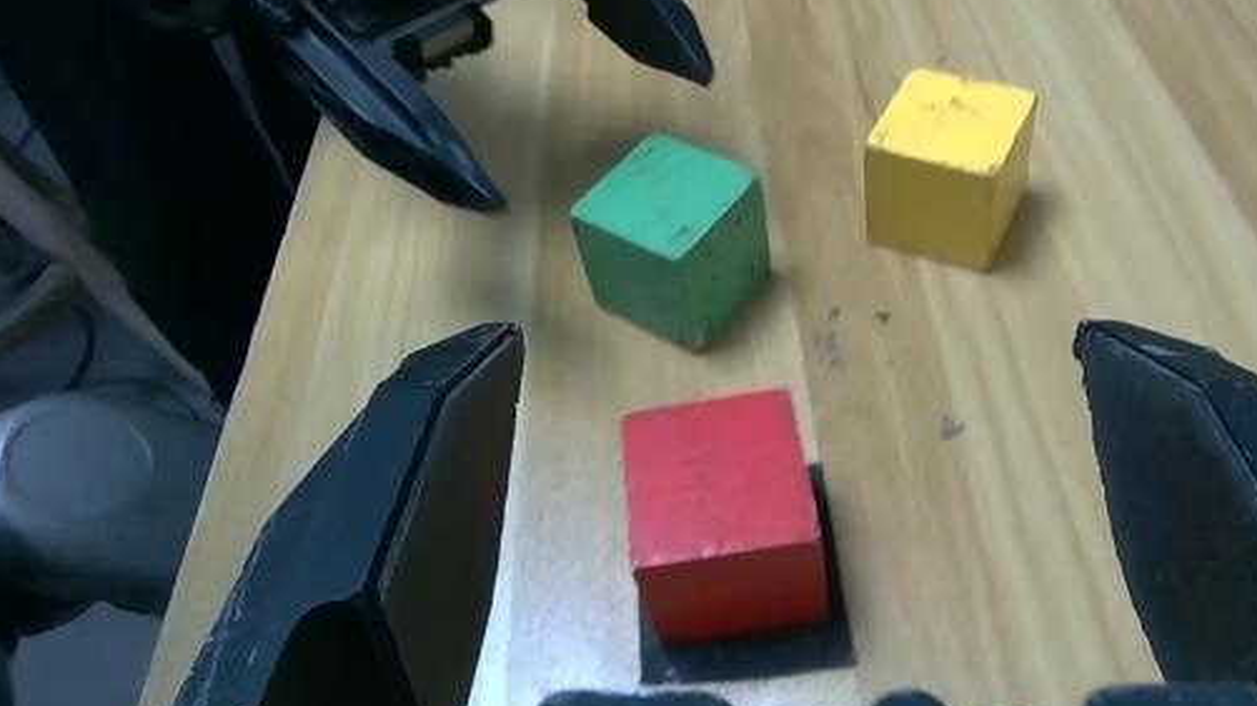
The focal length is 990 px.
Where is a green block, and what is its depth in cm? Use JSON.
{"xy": [669, 231], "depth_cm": 26.5}
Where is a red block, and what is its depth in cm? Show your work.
Location: (724, 526)
Edges: (703, 404), (741, 634)
Size in the image = sqrt((741 - 703)^2 + (634 - 404)^2) = 233 px
Physical size: about 5.3 cm
Depth = focal length * physical size / size in the image = 990 * 5.3 / 233 = 22.5 cm
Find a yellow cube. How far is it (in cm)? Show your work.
Location: (947, 146)
Edges: (928, 255), (962, 78)
Size in the image = sqrt((962 - 928)^2 + (255 - 78)^2) = 180 px
Physical size: about 5.3 cm
Depth = focal length * physical size / size in the image = 990 * 5.3 / 180 = 29.1 cm
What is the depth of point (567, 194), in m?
0.338
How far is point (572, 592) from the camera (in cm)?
23.9
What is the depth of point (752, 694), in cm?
21.7
